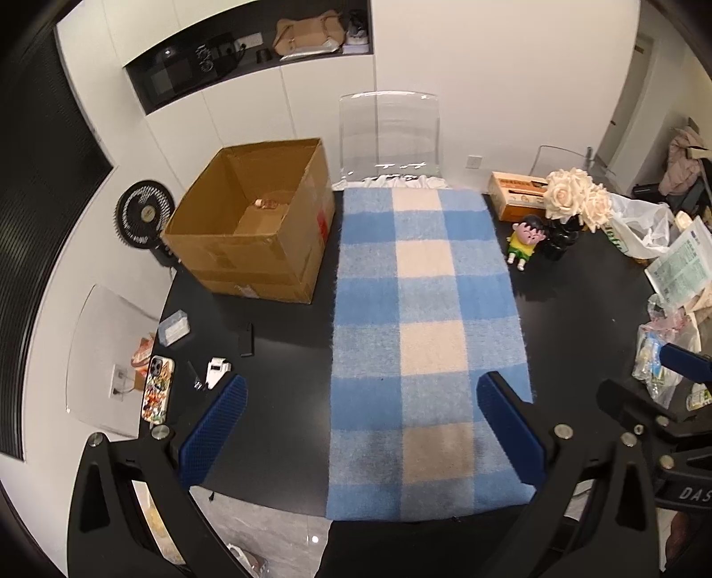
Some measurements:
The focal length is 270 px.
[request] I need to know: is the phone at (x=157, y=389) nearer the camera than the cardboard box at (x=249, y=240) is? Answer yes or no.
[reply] No.
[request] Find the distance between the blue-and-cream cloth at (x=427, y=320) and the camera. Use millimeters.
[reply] 519
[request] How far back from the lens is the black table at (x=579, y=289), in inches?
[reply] 20.7
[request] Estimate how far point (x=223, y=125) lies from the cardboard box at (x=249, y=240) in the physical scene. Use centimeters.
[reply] 119.7
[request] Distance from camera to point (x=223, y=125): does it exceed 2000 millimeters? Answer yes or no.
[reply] No.
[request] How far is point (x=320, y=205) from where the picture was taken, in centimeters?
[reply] 54.3
